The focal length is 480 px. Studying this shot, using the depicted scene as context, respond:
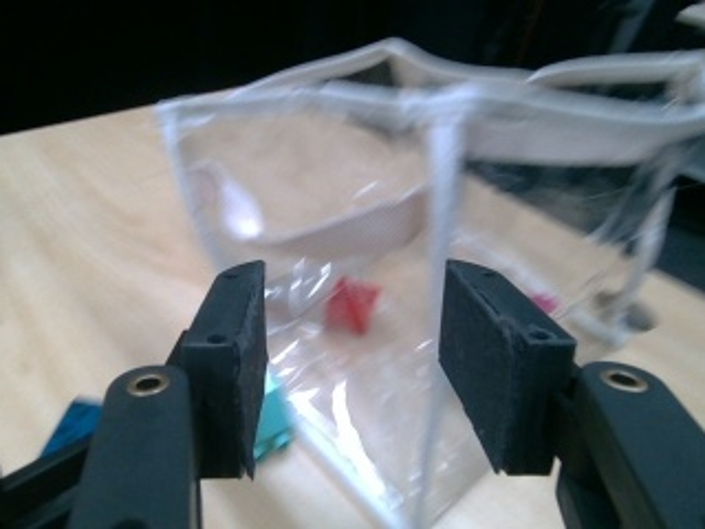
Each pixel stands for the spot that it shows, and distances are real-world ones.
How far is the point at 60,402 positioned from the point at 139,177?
0.841ft

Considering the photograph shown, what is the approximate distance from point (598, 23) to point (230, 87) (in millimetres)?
1121

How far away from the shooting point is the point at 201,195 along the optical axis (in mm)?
269

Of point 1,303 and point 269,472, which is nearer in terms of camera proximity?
point 269,472

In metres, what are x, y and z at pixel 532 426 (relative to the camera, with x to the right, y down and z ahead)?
(0.027, 0.024, 0.074)

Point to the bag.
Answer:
(421, 331)

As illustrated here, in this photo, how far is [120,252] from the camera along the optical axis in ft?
1.211

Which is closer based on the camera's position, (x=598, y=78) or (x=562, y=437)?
(x=562, y=437)

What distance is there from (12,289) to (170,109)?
187mm

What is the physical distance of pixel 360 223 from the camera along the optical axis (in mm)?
199

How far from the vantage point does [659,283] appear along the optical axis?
1.508ft

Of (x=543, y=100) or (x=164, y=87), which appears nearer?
(x=543, y=100)

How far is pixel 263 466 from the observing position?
260mm

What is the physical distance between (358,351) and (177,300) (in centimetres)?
13.6

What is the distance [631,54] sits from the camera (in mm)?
1762

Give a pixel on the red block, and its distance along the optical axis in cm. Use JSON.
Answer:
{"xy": [351, 305], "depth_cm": 34.0}

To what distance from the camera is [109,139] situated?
500 mm

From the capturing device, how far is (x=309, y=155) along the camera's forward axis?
27.1 cm

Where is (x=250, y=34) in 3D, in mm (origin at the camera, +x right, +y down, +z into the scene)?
(-330, -741, 1514)
